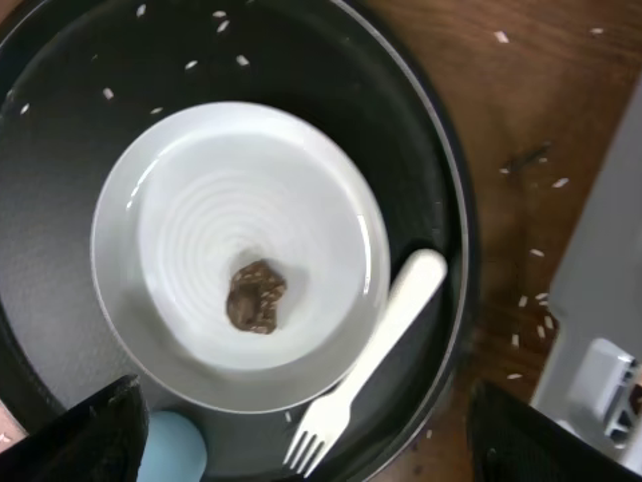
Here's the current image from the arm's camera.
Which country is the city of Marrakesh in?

Marrakesh is in Morocco.

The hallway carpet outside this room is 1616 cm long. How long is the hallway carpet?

The hallway carpet is 1616 cm long.

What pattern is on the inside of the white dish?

faint concentric rings

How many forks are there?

There is one fork.

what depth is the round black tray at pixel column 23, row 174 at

29.5 centimetres

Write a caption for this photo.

A brown lump sits in a white dish beside a white fork on a round black tray, with pale grains scattered around.

